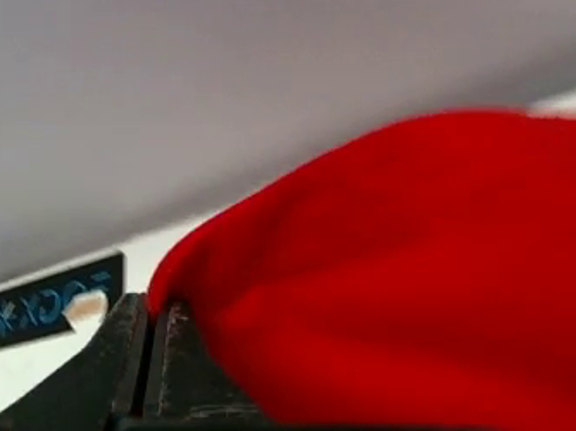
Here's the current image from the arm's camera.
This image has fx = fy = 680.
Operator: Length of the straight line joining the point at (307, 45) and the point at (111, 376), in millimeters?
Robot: approximately 148 mm
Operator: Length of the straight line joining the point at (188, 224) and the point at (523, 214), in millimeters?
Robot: approximately 145 mm
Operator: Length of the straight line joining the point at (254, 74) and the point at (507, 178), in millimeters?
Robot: approximately 87 mm
